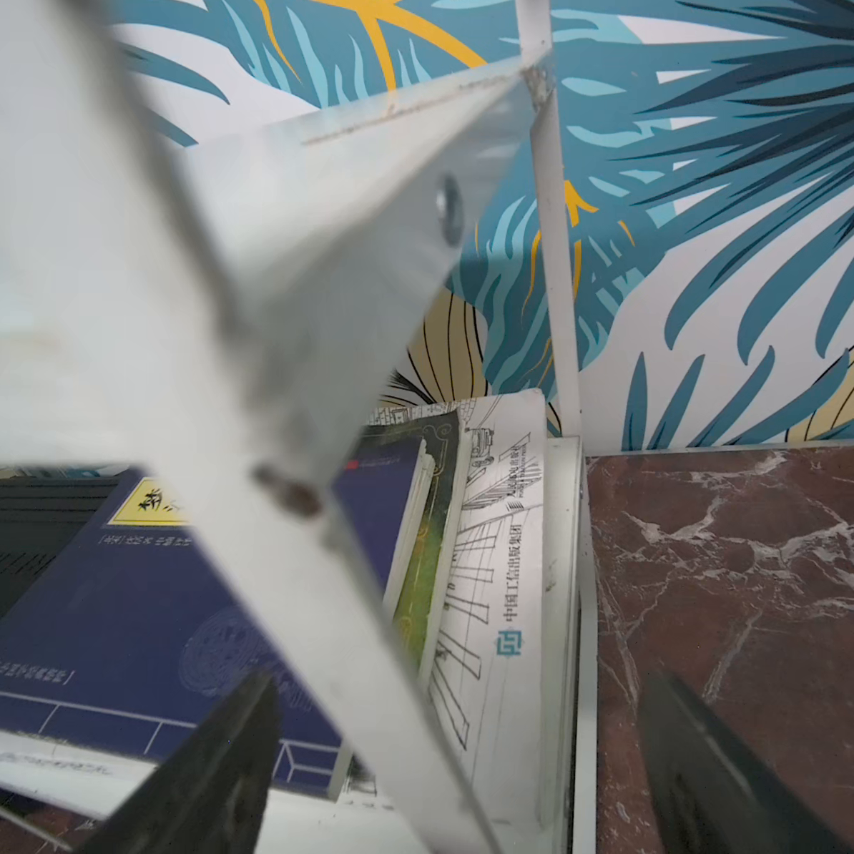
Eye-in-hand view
<question>Does the end effector need a leftward or rightward shift to align with the blue book? Format: JSON</question>
<answer>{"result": "left"}</answer>
<question>After going 4 in forward, am I still short of the blue book? Format: JSON</question>
<answer>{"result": false}</answer>
